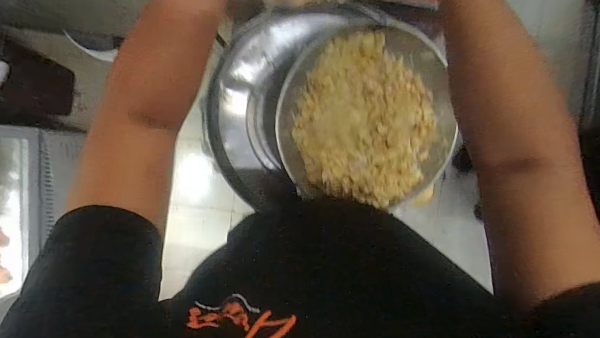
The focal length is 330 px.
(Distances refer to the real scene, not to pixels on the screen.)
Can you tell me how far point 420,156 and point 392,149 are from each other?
6.8 centimetres

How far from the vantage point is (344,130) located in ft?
1.90

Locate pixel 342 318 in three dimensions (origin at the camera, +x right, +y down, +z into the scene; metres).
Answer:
(0.066, 0.234, 0.508)

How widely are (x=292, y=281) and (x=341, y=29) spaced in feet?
1.49

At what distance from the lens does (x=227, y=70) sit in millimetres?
637

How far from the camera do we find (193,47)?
1.058ft

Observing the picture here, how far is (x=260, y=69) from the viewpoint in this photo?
65.2cm

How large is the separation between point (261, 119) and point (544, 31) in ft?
4.51

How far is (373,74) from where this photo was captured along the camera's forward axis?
0.59m

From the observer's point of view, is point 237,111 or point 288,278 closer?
point 288,278

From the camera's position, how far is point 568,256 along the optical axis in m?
0.24

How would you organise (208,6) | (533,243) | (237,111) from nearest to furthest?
1. (533,243)
2. (208,6)
3. (237,111)

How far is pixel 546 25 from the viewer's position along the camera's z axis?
1.35 m

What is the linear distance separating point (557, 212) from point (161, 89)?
0.36 metres

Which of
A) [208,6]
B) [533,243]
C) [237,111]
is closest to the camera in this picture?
[533,243]

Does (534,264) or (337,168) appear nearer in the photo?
(534,264)

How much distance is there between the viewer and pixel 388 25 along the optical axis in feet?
1.87

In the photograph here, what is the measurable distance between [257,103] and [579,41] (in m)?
1.23

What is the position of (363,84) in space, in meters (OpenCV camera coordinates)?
(0.114, -0.151, 0.583)

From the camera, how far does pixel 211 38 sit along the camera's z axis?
340 mm

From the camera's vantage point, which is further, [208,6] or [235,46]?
[235,46]

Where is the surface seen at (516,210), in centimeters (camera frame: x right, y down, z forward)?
(19.6, 3.7, 29.4)

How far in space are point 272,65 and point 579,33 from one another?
1.22 metres
